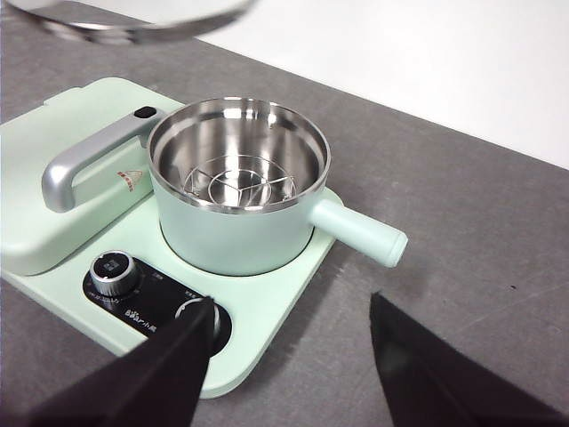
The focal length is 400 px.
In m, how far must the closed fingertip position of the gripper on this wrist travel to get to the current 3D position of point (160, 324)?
0.223

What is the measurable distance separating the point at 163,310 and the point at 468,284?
32.6 centimetres

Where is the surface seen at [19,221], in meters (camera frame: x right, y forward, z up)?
(-0.222, 0.329, -0.007)

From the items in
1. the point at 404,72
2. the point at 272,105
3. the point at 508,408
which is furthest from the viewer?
the point at 404,72

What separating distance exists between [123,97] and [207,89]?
0.227 metres

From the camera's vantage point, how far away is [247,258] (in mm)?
337

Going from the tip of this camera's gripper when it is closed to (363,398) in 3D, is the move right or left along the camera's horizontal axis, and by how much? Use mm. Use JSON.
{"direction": "right", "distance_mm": 61}

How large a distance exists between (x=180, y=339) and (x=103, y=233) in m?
0.314

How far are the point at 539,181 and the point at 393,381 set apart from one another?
24.13 inches

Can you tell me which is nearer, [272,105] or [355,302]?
[272,105]

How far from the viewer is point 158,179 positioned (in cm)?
31.0

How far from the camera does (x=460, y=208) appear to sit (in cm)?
53.9

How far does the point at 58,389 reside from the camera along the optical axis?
1.065 ft

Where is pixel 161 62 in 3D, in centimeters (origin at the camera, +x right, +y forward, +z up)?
(-23.6, 72.9, 27.0)

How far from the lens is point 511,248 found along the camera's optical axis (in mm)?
496

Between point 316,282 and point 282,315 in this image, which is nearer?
point 282,315

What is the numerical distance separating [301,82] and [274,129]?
381 millimetres

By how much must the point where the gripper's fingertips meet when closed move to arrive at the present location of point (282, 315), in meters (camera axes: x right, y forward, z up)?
(-0.009, 0.211, -0.057)

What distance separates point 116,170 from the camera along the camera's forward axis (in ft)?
1.228

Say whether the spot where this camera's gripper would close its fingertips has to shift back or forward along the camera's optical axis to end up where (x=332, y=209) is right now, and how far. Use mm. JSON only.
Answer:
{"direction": "forward", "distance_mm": 215}

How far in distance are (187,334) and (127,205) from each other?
32.2 centimetres

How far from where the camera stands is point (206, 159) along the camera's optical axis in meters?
0.388

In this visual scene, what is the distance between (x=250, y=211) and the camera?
0.980 feet

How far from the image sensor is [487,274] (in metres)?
0.462

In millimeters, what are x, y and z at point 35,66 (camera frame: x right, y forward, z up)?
(-426, 667, 242)

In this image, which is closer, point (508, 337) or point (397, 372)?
point (397, 372)

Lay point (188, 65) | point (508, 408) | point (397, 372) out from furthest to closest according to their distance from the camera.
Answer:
1. point (188, 65)
2. point (397, 372)
3. point (508, 408)
